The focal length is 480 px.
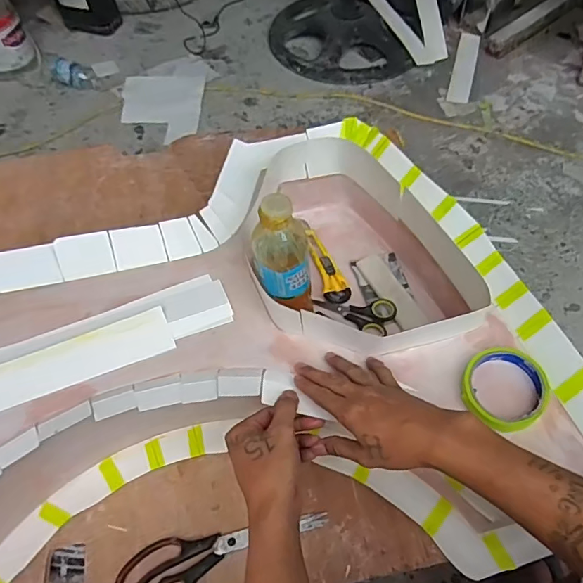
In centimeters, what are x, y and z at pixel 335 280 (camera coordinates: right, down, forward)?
(6.5, -1.3, 68.8)

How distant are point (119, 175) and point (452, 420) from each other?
2.542 ft

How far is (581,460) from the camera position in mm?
439

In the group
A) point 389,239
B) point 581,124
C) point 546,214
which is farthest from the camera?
point 581,124

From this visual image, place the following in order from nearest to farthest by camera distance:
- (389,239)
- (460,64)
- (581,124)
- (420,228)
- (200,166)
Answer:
(420,228)
(389,239)
(200,166)
(581,124)
(460,64)

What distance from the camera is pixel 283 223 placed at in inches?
19.33

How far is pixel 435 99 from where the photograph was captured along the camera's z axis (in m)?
1.43

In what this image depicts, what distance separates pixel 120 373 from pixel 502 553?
0.48m

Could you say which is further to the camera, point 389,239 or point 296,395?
point 389,239

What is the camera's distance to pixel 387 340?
535 millimetres

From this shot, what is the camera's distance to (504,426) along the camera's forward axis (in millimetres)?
454

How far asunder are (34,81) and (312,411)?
151.8 centimetres

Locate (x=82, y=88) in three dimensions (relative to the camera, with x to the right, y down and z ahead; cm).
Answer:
(-58.2, -56.7, 152.2)

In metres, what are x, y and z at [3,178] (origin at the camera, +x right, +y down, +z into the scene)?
(-0.511, -0.196, 0.962)

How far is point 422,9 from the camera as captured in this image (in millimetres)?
1588

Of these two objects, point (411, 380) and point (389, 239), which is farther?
point (389, 239)

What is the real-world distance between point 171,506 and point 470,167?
1.08m

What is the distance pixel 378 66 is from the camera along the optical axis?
1.51m

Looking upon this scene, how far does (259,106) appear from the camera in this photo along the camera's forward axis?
1.44m

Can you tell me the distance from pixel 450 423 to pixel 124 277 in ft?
1.43

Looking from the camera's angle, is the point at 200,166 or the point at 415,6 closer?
the point at 200,166

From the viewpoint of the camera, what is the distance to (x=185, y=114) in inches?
56.27

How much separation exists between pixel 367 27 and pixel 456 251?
124.1cm
